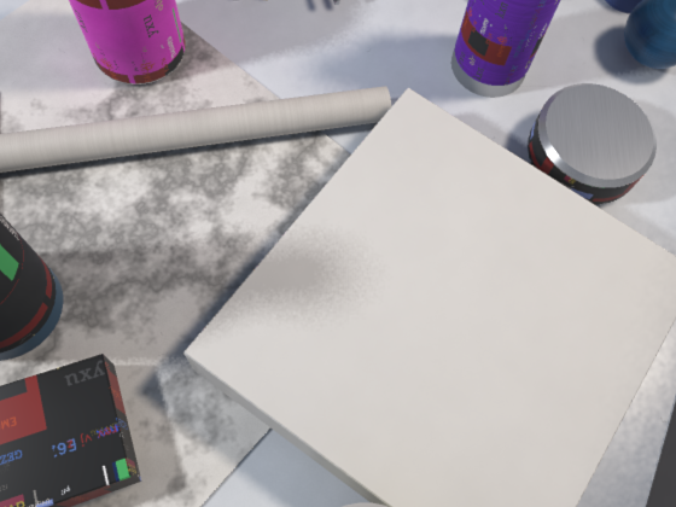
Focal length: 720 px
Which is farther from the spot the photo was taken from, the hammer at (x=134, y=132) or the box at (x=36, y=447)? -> The hammer.
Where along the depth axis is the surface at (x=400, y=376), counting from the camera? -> 15.9 inches.
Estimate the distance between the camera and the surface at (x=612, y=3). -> 22.5 inches.
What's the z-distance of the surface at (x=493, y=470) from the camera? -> 15.2 inches.
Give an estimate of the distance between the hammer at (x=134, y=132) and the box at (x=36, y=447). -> 8.0 inches.
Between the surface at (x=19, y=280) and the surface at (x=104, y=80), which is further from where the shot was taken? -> The surface at (x=104, y=80).
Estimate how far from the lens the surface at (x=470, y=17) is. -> 19.1 inches.
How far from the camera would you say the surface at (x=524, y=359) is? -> 16.2 inches.
